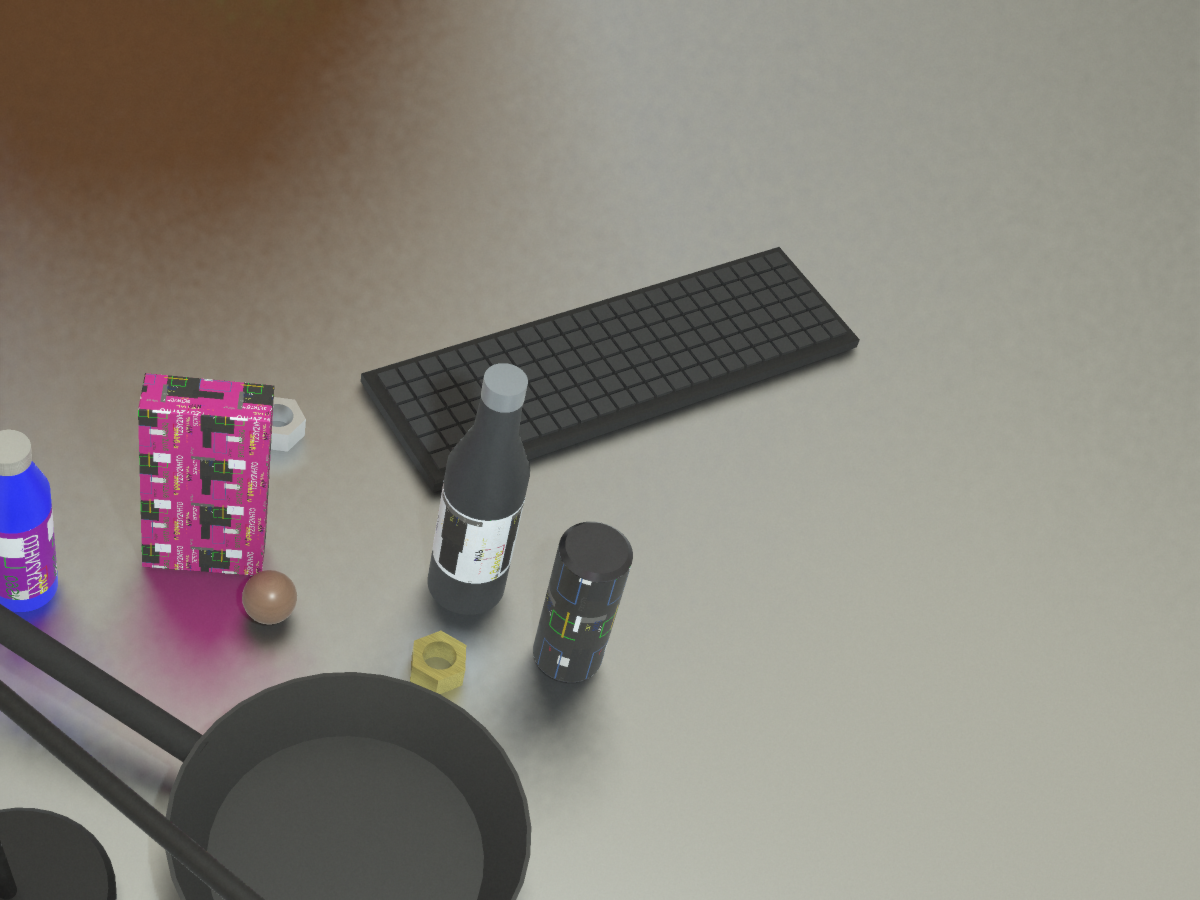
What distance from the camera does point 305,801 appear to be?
1.25 metres

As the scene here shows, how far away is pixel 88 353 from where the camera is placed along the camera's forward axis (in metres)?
1.49

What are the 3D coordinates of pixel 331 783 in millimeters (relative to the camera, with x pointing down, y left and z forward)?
(232, 186, 1262)

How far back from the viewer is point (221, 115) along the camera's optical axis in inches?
67.20

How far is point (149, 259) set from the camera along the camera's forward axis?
1.57 meters

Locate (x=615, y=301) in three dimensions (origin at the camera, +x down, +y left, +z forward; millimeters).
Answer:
(-131, -14, 1609)

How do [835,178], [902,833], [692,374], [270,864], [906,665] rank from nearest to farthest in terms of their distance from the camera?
[270,864], [902,833], [906,665], [692,374], [835,178]

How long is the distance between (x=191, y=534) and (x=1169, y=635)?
2.579ft

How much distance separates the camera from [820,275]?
1704 mm

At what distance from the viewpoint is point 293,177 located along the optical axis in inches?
65.66

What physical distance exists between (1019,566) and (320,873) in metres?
0.64

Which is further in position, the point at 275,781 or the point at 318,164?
the point at 318,164

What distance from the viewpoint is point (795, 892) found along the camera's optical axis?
50.11 inches

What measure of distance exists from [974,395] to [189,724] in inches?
29.89

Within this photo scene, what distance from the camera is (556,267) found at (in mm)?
1649

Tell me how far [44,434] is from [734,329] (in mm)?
593

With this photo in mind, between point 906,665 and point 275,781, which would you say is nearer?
point 275,781

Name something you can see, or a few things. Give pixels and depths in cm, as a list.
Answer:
- bottle [482, 500]: 127.8 cm
- can [582, 601]: 127.6 cm
